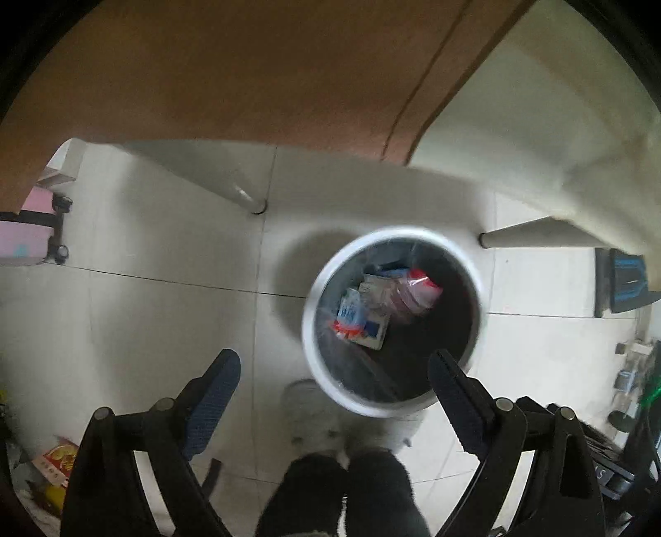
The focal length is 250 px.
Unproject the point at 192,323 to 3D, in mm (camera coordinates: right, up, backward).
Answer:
(-352, -103, -553)

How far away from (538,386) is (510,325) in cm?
33.7

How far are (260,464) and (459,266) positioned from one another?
72.8 cm

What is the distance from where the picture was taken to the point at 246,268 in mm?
561

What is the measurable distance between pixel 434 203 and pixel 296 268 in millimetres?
383

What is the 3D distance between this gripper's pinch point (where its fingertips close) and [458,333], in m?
0.318

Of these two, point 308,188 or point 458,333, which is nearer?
point 458,333

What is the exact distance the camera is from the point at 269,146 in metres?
0.573

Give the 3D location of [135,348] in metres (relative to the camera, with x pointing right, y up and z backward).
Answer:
(-0.566, -0.189, -0.538)

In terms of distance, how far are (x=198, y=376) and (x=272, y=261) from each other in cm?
36.1

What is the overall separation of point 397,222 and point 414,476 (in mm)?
793

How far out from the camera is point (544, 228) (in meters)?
0.353

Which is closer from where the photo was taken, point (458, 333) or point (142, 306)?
point (458, 333)

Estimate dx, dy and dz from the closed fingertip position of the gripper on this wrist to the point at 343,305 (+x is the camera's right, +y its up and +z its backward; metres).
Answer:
(0.019, -0.012, -0.374)

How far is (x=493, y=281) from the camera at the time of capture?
0.607 meters

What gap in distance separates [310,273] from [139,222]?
505 millimetres

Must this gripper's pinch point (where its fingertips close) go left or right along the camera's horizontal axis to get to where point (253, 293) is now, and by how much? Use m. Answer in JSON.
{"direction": "left", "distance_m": 0.187}

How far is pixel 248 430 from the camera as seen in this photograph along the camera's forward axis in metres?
0.572

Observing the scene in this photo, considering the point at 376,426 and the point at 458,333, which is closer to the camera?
the point at 458,333

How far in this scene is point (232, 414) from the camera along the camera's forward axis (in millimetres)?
567

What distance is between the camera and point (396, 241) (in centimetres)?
35.9

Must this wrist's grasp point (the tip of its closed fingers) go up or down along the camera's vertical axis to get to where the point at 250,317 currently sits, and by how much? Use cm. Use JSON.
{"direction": "down", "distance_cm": 5.0}

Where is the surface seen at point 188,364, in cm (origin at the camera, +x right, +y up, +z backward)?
(-38.0, -21.4, -55.4)

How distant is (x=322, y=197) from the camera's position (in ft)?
1.865

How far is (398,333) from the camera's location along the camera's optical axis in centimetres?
50.5
